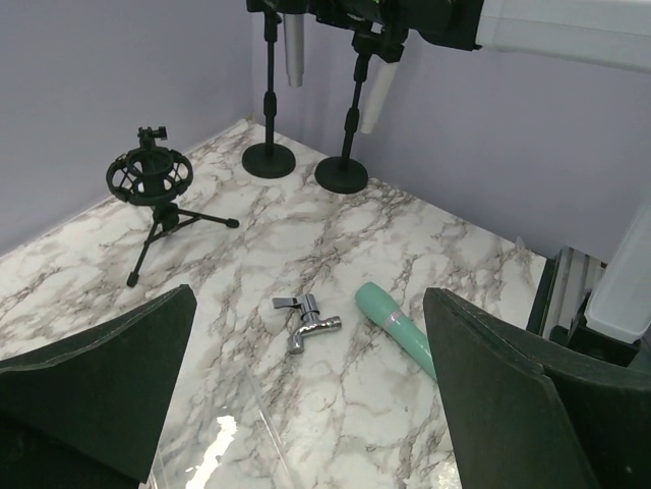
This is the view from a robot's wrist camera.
Q: Which one is closer to the lens, the spot at 71,192 or the spot at 253,84, in this image? Reply in plain English.
A: Looks like the spot at 71,192.
Q: Which one is closer to the lens, the spot at 486,339 or the white microphone seen at 376,97, in this image? Reply in plain English.
A: Looks like the spot at 486,339.
Q: Which one is closer to the lens, the spot at 516,223 or the spot at 354,296, in this image? Reply in plain English.
A: Looks like the spot at 354,296.
Q: What's the z-distance of the spot at 198,246 from the camera (mm)? Reply in plain English.
A: Depth: 649 mm.
Q: Could you check if the spot at 163,279 is closer to the camera than 1300 mm? Yes or no?
A: yes
Q: If you measured straight from the spot at 198,246 to the white microphone seen at 376,97 with a ruler, what would you get (mm)? Reply in plain English.
A: 395 mm or so.
